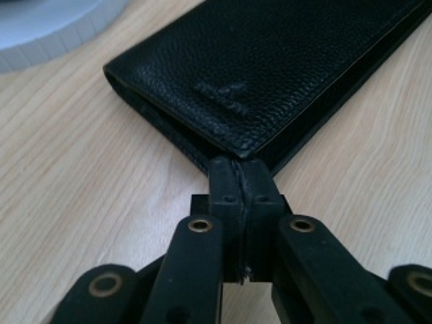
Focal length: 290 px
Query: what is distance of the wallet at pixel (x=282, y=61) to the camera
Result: 13.1 cm
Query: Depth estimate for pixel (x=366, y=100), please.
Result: 15.6 cm
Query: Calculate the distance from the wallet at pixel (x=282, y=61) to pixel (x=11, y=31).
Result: 14.3 cm
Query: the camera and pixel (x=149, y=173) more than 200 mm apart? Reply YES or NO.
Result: NO
